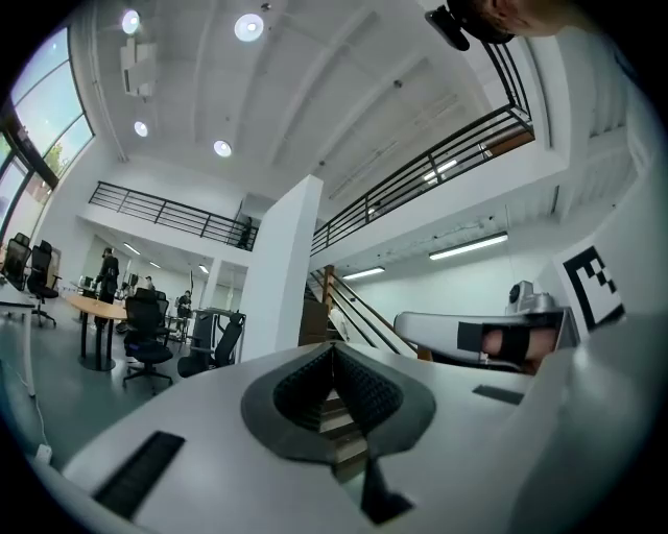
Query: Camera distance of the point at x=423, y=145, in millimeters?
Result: 3735 mm
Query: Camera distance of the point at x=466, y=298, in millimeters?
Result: 2147 mm
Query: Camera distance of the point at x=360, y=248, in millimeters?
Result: 2694 mm
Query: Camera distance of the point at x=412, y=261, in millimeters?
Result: 3148 mm
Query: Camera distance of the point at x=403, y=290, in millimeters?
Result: 3198 mm
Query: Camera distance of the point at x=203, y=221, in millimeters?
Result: 3937 mm
